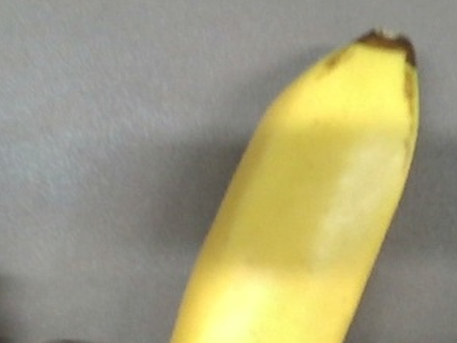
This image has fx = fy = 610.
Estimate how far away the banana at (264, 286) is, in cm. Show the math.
Physical size ≈ 3.6 cm
Edge pixels: (194, 265), (353, 313)
Apparent size = √((353 - 194)² + (313 - 265)²) = 166 px
Distance = focal length · physical size / apparent size = 610 · 3.6 / 166 = 13.2 cm
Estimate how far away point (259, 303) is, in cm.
12.7
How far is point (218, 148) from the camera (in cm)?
16.3
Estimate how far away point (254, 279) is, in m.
0.127
